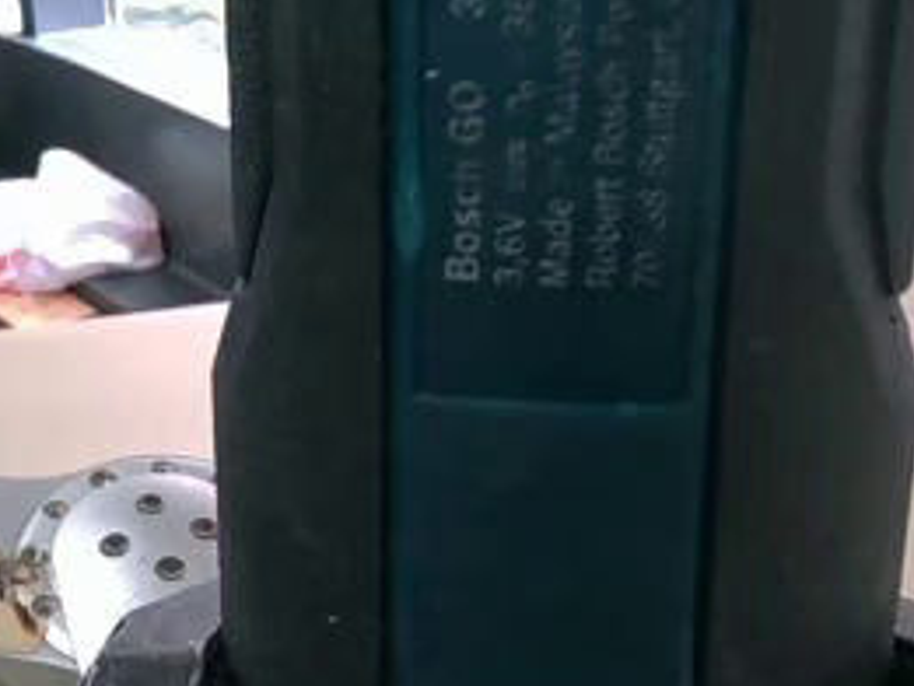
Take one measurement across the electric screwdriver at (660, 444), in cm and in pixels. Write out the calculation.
Actual span ≈ 3.5 cm
Opposite edges: (218, 444), (912, 444)
Apparent span = 912 - 218 = 694 px
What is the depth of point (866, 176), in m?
0.06
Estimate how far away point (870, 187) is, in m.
0.06
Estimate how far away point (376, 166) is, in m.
0.06
